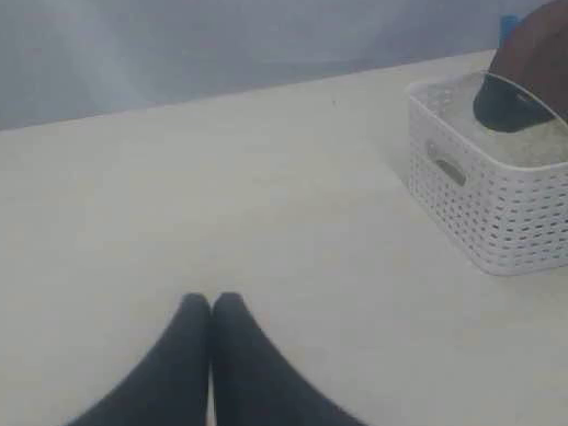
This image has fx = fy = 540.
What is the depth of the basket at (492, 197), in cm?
37.7
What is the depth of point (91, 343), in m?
0.355
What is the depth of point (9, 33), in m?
0.652
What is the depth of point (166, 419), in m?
0.066
